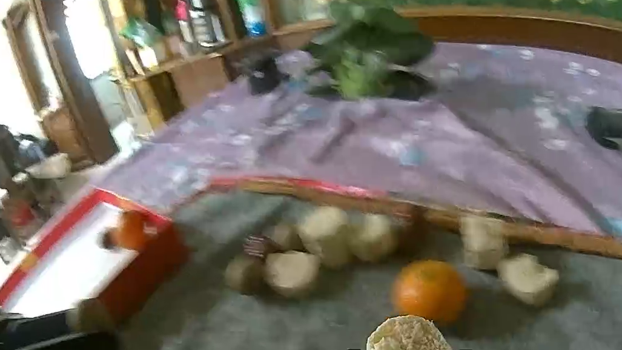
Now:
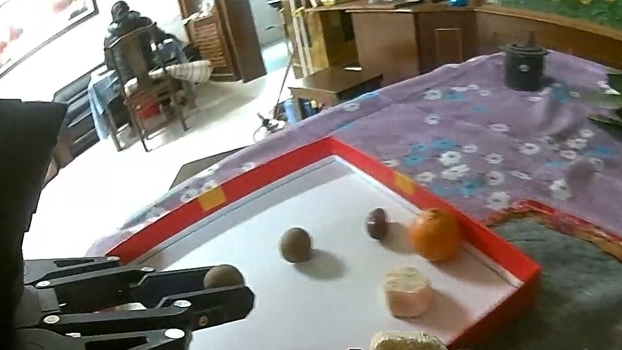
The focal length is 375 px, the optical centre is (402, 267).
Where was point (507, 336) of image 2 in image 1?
[163, 281]
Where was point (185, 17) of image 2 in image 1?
[38, 114]
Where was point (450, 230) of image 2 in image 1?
[134, 222]
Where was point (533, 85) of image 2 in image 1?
[273, 84]
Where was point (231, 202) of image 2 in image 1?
[40, 259]
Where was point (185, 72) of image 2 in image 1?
[45, 170]
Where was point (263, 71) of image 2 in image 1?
[116, 150]
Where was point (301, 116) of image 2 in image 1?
hidden
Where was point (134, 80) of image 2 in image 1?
[4, 191]
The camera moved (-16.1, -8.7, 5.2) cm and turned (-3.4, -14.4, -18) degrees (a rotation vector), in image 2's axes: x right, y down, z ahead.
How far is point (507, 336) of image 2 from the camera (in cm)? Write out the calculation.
In image 1: (163, 281)
Lens distortion: too large to triangulate
Estimated depth ~ 20.5 cm
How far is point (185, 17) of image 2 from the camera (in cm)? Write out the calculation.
In image 1: (38, 114)
Lens distortion: too large to triangulate
Estimated depth ~ 316.1 cm
